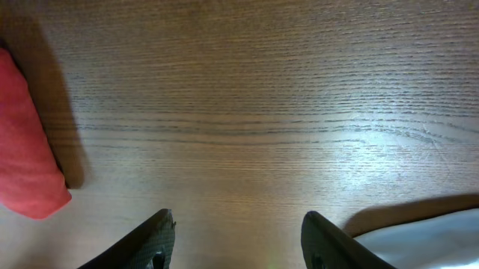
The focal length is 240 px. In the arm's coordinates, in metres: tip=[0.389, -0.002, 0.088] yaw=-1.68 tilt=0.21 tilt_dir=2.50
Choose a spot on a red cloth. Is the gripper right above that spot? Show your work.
Red cloth: at (35, 195)
Spot straight below the gripper: (252, 105)
Error right in the picture ≈ -0.204 m
Error up in the picture ≈ -0.097 m
Picture right, in the arm's axes = (cos(yaw), sin(yaw)) = (cos(-1.68), sin(-1.68)) = (-0.109, -0.994)
Picture up, in the arm's axes = (-sin(yaw), cos(yaw)) = (0.994, -0.109)
Move = error right × picture right + error up × picture up = -0.204 × (-0.109, -0.994) + (-0.097) × (0.994, -0.109) = (-0.074, 0.213) m
Target = tip + move = (0.389, -0.002) + (-0.074, 0.213) = (0.315, 0.211) m
Length of the move = √((-0.074)² + 0.213²) = 0.225 m
Lined up (within 0.02 m)? 0.225 ≥ 0.02, so no
